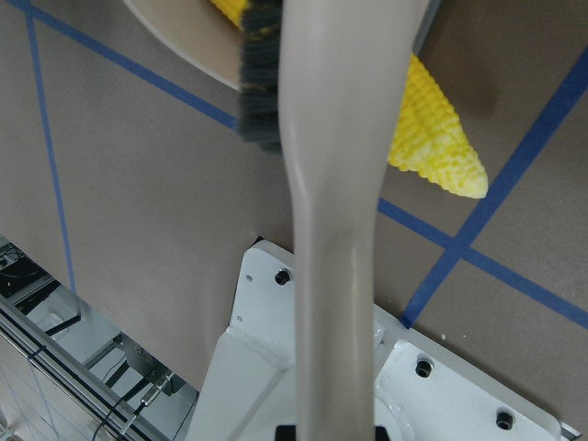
[INFO] closer to camera (pixel <228, 290> vs pixel <337, 21>): pixel <337, 21>
[INFO] straight-line distance pixel <525, 220> to pixel <398, 94>: 16.7 cm
[INFO] direct distance pixel <337, 21>–pixel <118, 326>: 59.5 cm
[INFO] closest between pixel <525, 220> and pixel <181, 286>: pixel <525, 220>
